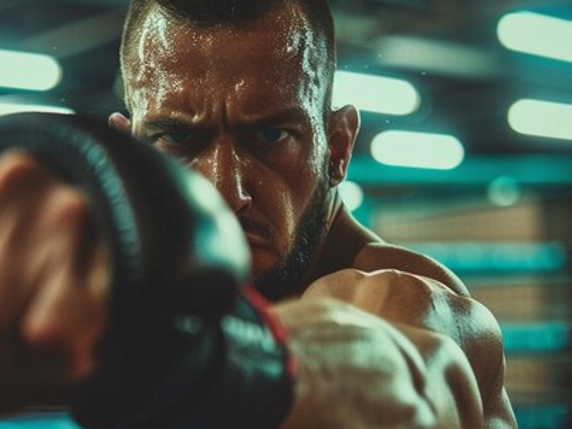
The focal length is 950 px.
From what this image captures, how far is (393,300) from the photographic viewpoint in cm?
125

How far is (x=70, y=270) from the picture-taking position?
618 mm

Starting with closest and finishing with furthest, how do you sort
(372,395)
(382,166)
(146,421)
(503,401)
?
(146,421)
(372,395)
(503,401)
(382,166)

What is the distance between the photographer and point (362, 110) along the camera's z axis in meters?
8.11

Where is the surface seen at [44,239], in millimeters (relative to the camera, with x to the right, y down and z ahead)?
(-160, 17, 626)

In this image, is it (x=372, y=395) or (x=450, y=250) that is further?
(x=450, y=250)

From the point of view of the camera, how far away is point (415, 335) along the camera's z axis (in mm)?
1132

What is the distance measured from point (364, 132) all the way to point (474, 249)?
673cm

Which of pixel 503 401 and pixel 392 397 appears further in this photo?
pixel 503 401

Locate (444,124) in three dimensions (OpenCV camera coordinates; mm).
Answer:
(2043, -1162, 12353)

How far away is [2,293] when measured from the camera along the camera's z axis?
612 millimetres

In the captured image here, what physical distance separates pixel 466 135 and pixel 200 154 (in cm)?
1160

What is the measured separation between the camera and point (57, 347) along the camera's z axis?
24.0 inches

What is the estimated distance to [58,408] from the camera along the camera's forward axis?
0.71 m

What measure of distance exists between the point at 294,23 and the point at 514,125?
28.4 feet

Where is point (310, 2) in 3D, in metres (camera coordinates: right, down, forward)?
(0.04, -0.37, 1.64)

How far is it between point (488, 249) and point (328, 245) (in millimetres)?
3157

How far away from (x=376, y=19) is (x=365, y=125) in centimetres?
312

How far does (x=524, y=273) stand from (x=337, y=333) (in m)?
3.51

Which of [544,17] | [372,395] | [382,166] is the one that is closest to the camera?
[372,395]

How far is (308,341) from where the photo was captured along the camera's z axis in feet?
3.00

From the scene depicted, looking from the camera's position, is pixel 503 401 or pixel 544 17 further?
pixel 544 17

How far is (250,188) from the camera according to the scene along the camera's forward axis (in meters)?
1.49
